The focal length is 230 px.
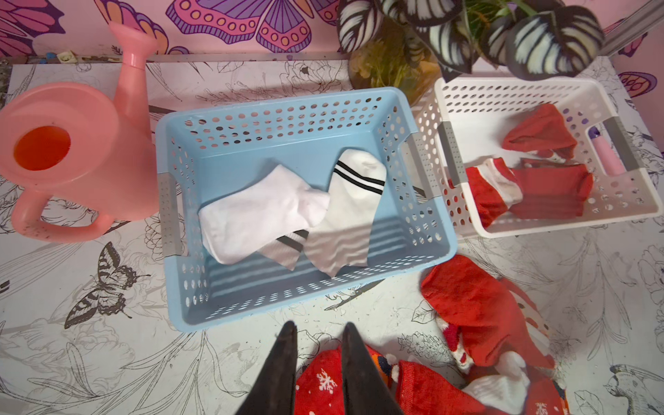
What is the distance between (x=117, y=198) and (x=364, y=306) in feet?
1.003

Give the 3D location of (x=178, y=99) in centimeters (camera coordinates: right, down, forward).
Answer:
(-21.4, -14.7, 35.1)

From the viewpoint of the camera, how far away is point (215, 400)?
0.259 metres

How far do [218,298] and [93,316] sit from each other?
0.445ft

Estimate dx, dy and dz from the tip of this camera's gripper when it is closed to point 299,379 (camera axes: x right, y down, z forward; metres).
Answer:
(-0.024, 0.139, 0.172)

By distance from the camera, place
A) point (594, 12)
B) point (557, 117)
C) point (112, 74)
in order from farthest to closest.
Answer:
1. point (557, 117)
2. point (112, 74)
3. point (594, 12)

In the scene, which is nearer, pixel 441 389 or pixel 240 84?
pixel 441 389

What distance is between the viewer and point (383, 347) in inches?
11.70

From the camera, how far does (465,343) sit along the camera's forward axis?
293 millimetres

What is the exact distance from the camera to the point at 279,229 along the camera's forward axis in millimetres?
311

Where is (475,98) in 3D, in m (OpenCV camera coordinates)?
(0.242, -0.153, 0.362)

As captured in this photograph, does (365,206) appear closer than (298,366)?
No

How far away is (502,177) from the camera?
0.374 metres

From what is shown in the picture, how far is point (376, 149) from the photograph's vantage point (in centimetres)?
36.9

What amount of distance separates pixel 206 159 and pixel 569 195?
0.557 metres

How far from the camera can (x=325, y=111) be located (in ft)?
1.019

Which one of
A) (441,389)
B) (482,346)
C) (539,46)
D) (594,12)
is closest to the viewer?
(594,12)

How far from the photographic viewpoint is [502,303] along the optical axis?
0.280 meters

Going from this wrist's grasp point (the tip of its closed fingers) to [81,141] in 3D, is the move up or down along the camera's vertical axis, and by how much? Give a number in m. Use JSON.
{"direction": "up", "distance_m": 0.099}

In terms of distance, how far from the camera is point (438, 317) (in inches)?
12.06

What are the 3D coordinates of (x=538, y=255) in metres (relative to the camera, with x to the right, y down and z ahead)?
(0.343, 0.076, 0.365)

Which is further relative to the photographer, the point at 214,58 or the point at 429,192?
the point at 214,58

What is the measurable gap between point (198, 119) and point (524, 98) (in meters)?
0.496

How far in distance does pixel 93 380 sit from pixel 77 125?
0.248m

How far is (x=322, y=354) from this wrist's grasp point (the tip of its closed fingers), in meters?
0.212

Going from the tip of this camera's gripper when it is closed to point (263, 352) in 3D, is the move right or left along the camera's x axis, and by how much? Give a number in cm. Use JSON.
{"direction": "left", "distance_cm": 6.8}

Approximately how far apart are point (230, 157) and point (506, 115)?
477 millimetres
